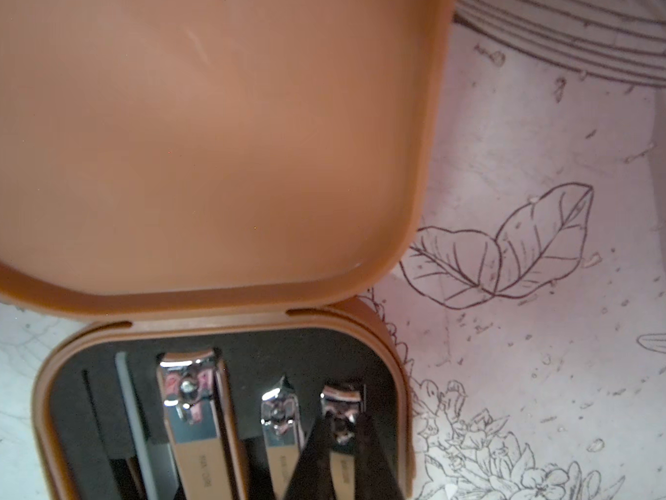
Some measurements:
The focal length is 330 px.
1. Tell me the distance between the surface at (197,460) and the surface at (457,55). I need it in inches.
5.3
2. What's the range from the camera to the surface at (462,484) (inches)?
5.0
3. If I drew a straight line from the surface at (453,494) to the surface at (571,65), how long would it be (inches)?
5.7
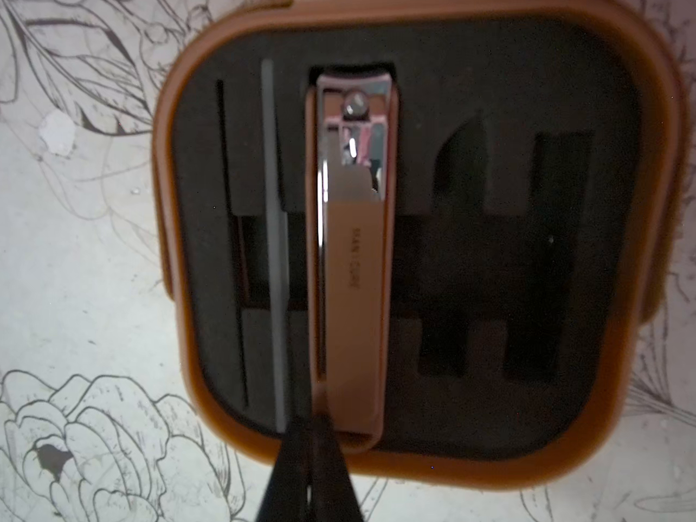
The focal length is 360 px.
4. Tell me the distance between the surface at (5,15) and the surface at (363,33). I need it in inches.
4.0
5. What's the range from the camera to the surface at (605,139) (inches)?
3.1
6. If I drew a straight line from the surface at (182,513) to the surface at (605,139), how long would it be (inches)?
6.6
